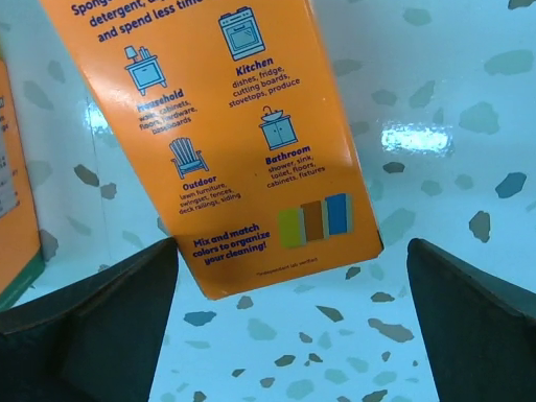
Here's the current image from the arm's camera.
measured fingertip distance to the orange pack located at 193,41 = 7.6cm
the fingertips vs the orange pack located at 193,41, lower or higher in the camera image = lower
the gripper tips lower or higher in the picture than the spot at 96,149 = lower
